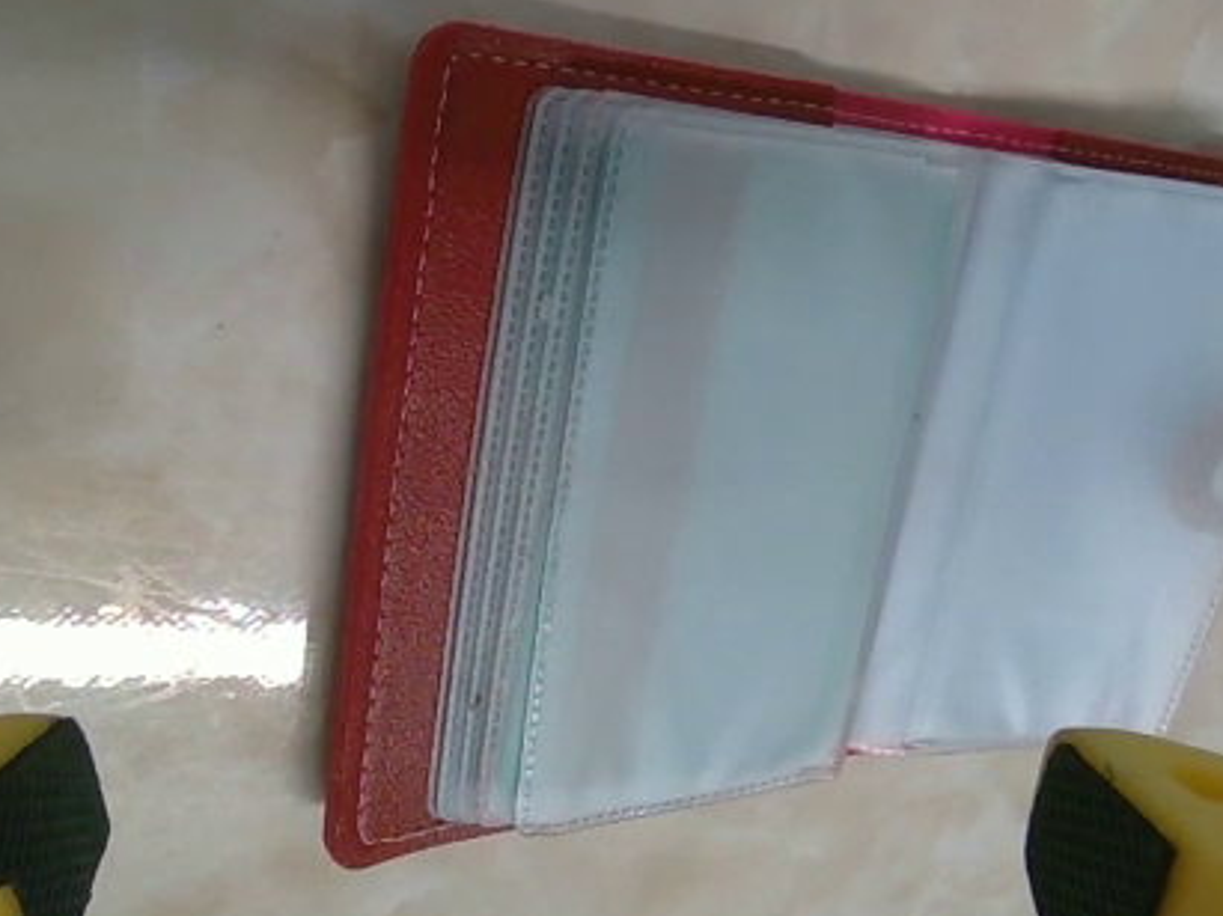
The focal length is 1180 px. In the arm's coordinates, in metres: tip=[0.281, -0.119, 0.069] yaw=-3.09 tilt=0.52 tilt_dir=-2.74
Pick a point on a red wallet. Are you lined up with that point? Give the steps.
Red wallet: at (474, 81)
Spot straight below the gripper: (355, 537)
Offset right in the image ≈ 0.015 m
Offset up in the image ≈ 0.051 m
Image right, in the arm's axes = (cos(yaw), sin(yaw)) = (cos(-3.09), sin(-3.09)) = (-0.999, -0.052)
Image up, in the arm's axes = (-sin(yaw), cos(yaw)) = (0.052, -0.999)
Move = offset right × image right + offset up × image up = 0.015 × (-0.999, -0.052) + 0.051 × (0.052, -0.999) = (-0.012, -0.052) m
Target = tip + move = (0.281, -0.119) + (-0.012, -0.052) = (0.269, -0.171) m
Distance to move = √((-0.012)² + (-0.052)²) = 0.053 m
Lined up (within 0.02 m)? 0.053 ≥ 0.02, so no
